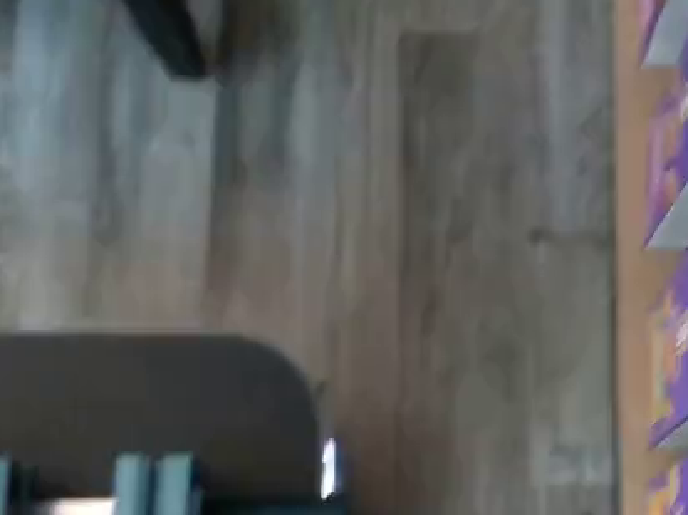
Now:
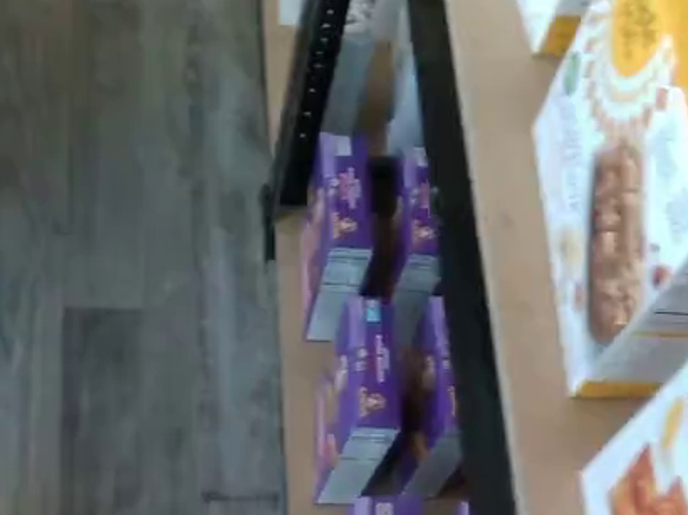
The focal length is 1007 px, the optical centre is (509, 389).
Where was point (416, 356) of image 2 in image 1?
out of view
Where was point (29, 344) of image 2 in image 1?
[368, 71]
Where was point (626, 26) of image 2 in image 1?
out of view
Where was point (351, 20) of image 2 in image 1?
out of view
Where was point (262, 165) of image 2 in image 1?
out of view
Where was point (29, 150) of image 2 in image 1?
out of view
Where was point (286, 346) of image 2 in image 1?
[620, 74]
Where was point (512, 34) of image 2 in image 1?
out of view
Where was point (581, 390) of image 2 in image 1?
out of view
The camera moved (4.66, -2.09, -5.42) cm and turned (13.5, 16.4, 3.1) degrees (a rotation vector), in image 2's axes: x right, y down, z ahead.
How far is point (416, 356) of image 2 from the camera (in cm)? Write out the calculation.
Match in image 1: out of view, so can't triangulate
Estimated depth ≈ 102.6 cm
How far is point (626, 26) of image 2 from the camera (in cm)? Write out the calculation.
Match in image 1: out of view, so can't triangulate
Estimated depth ≈ 40.4 cm
